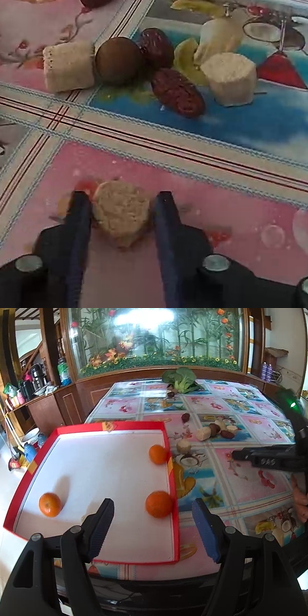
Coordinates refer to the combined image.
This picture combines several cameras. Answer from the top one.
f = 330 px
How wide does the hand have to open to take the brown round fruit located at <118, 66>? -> Around 25 millimeters.
